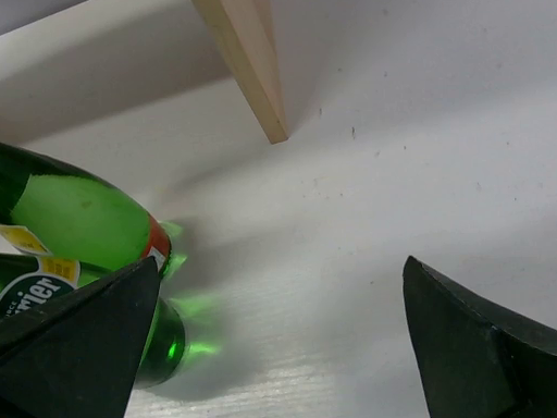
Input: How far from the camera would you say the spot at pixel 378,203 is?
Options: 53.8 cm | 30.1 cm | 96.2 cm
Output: 30.1 cm
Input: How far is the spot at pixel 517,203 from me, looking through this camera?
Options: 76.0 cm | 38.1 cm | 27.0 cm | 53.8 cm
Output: 27.0 cm
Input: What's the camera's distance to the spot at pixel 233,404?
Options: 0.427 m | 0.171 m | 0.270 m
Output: 0.270 m
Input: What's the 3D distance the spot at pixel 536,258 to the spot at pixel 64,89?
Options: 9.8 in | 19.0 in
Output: 19.0 in
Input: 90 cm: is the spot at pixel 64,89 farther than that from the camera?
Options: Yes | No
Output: No
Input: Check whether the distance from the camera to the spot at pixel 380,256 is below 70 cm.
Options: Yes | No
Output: Yes
